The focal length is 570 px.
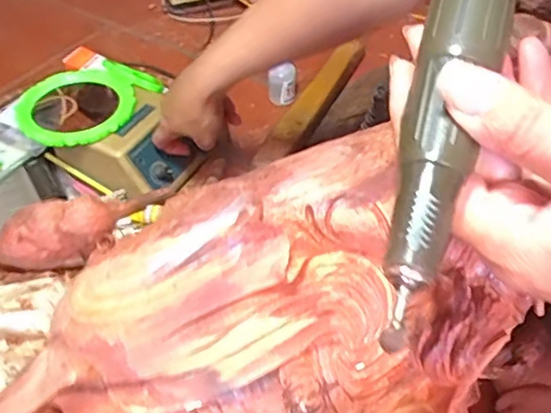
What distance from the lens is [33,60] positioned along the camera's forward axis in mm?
991

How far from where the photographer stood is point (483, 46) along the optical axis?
18.4cm

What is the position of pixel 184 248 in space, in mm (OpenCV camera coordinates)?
(-35, 16, 221)

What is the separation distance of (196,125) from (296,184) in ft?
1.087

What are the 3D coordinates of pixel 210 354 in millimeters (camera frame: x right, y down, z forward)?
(-25, 56, 219)

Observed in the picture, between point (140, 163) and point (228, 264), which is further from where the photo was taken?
point (140, 163)

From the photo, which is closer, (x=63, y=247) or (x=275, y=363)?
(x=275, y=363)

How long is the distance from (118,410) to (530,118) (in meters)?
0.174

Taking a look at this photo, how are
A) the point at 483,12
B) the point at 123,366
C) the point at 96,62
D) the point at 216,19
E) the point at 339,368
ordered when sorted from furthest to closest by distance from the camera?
1. the point at 216,19
2. the point at 96,62
3. the point at 339,368
4. the point at 123,366
5. the point at 483,12

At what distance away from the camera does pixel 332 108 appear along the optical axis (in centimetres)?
74.7

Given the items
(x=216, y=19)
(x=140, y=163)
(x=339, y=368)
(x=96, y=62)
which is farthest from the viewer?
(x=216, y=19)

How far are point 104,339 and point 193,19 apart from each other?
0.794 meters

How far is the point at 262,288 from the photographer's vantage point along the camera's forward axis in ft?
0.743

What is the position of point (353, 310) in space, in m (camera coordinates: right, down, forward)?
(0.032, 0.043, 0.237)

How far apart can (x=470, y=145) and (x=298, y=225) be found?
0.257 ft

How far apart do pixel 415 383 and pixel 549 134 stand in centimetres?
13.7

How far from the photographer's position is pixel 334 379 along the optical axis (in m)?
0.236

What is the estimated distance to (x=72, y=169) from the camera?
653 mm

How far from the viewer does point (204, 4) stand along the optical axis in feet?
3.080

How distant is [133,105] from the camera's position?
2.123 feet

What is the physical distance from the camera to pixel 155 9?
94.9 centimetres

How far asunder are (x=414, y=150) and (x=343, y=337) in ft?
0.302
